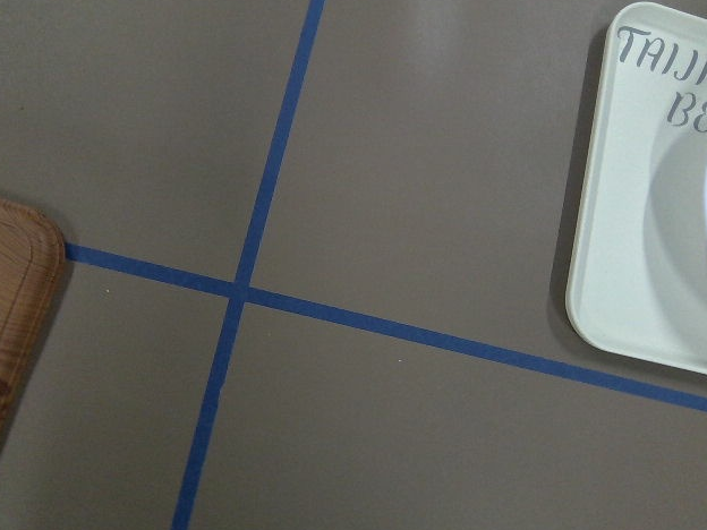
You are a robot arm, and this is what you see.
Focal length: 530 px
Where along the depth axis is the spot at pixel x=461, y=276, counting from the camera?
36.2 cm

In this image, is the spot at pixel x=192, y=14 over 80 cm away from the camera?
no

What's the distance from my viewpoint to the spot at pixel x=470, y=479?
34.3 cm

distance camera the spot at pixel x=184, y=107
35.5 cm

